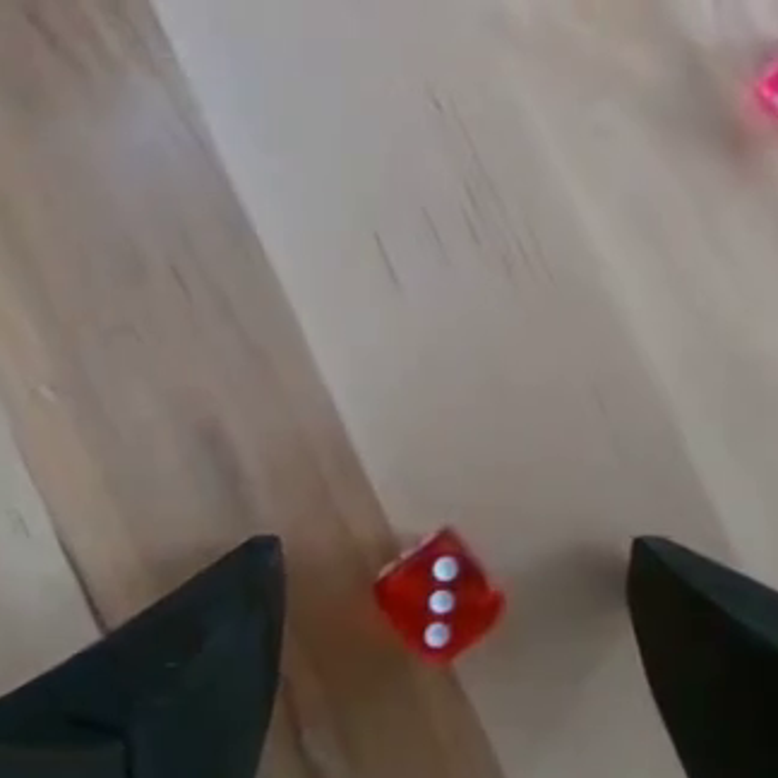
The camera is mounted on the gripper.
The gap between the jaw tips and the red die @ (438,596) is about 1 centimeter.
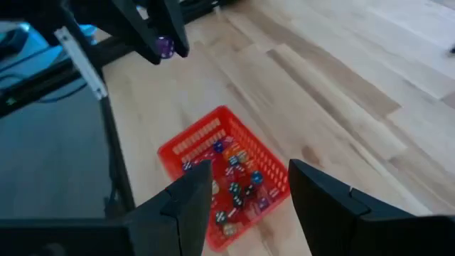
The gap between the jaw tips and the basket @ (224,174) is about 22 centimeters.
